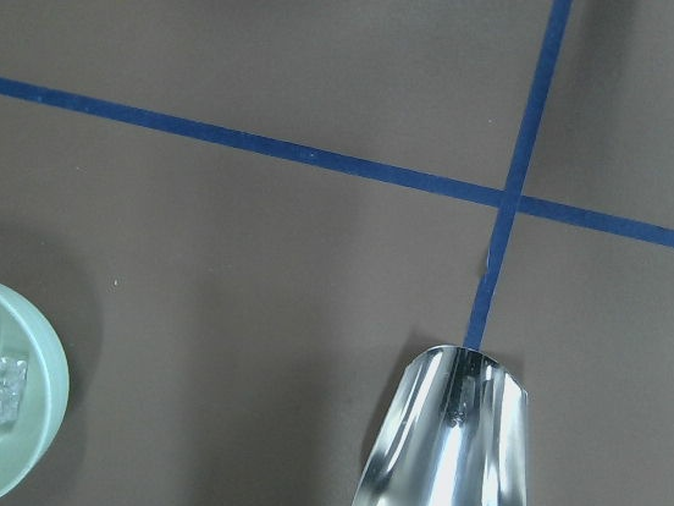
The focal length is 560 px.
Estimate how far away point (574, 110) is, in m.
0.320
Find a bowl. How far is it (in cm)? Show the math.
Position in the image: (27, 458)
Endpoints: (14, 291), (14, 488)
Apparent span = 488 − 291 = 197 px
Real span ≈ 10.9 cm
Distance = focal length × real span ÷ apparent span = 560 × 10.9 ÷ 197 = 31.0 cm
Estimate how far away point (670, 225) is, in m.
0.323
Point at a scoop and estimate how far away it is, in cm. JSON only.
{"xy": [442, 501], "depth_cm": 31.7}
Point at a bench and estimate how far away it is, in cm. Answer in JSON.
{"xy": [230, 245], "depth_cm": 34.1}
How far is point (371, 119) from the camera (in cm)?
32.8
